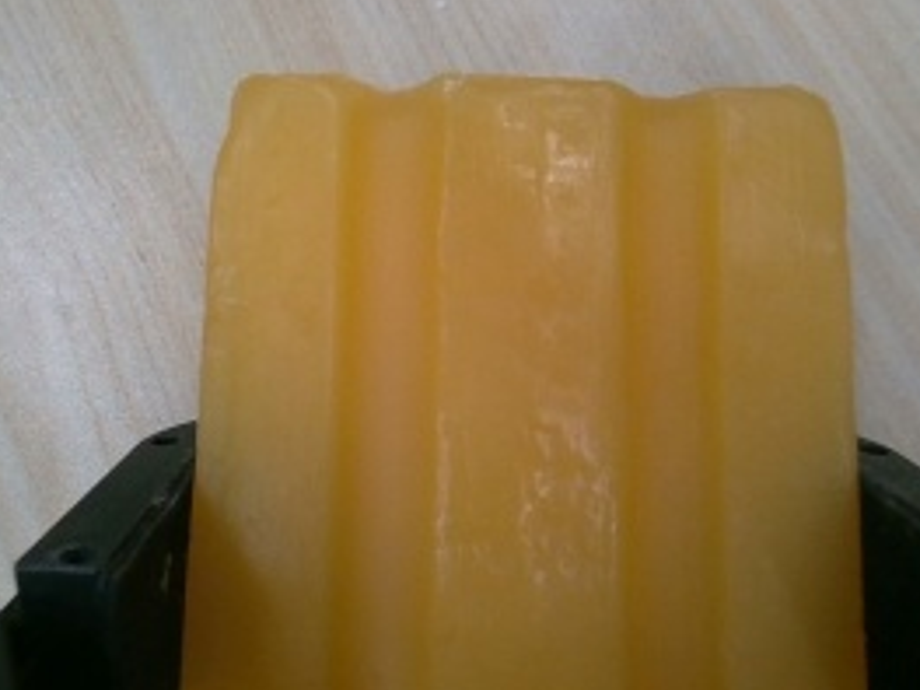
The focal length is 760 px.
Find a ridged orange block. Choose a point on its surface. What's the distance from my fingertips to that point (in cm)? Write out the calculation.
Where the fingertips would meet: pixel (489, 450), depth ≈ 11.2 cm
Ridged orange block: pixel (526, 597), depth ≈ 6.8 cm
Ahead = object depth - fingertip depth = 6.8 - 11.2 = -4.4 cm
Right of the fingertips ≈ 0.0 cm
Down from the fingertips ≈ 1.1 cm
Distance = √(ahead² + right² + down²) = √((-4.4)² + 0.0² + 1.1²) = 4.5 cm
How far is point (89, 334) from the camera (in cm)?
11.5
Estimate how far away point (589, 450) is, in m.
0.070
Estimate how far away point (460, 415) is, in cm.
7.0
